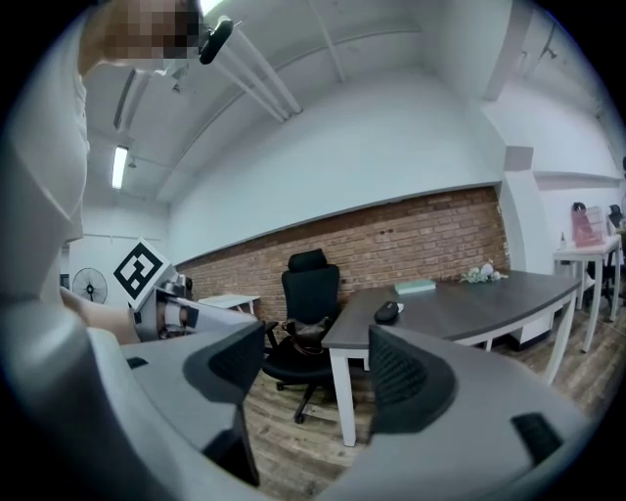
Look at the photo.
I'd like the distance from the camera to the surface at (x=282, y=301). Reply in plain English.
Along the camera's viewing axis, the surface at (x=282, y=301) is 148.3 cm out.

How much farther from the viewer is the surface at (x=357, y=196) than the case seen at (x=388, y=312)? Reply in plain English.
Subtracting the depth of the case seen at (x=388, y=312) from that of the surface at (x=357, y=196) gives 59.9 cm.

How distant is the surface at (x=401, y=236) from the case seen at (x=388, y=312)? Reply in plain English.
The direct distance between the case seen at (x=388, y=312) and the surface at (x=401, y=236) works out to 79.3 cm.

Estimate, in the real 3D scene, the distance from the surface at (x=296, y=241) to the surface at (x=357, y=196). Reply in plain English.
The 3D distance between the surface at (x=296, y=241) and the surface at (x=357, y=196) comes to 70.3 cm.

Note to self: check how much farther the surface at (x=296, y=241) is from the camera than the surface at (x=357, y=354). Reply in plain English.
Taking the surface at (x=357, y=354) as the reference, the surface at (x=296, y=241) is farther away by 101.8 cm.

